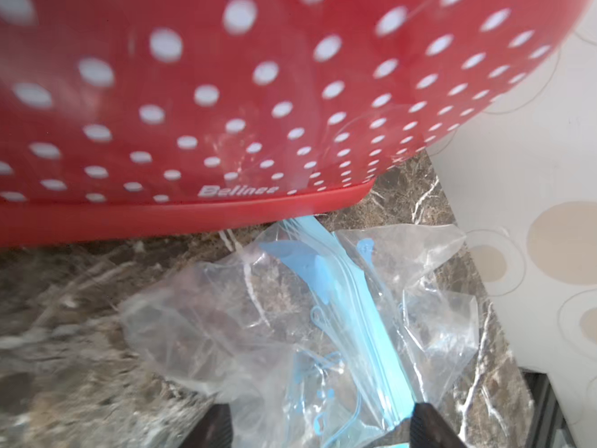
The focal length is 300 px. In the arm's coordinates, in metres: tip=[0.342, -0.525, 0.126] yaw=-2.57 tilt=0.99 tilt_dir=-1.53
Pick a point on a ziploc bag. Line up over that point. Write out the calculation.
Ziploc bag: pixel (316, 328)
Going straight down, the gripper lands at: (208, 396)
Gap right in the picture ≈ 0.075 m
Gap up in the picture ≈ 0.040 m
Picture right, in the arm's axes = (cos(yaw), sin(yaw)) = (cos(-2.57), sin(-2.57)) = (-0.841, -0.541)
Picture up, in the arm's axes = (-sin(yaw), cos(yaw)) = (0.541, -0.841)
Move = gap right × picture right + gap up × picture up = 0.075 × (-0.841, -0.541) + 0.040 × (0.541, -0.841) = (-0.041, -0.074) m
Goal = tip + move = (0.342, -0.525) + (-0.041, -0.074) = (0.301, -0.599) m
Distance to move = √((-0.041)² + (-0.074)²) = 0.085 m
Lined up to begin with (within 0.02 m)? 0.085 ≥ 0.02, so no
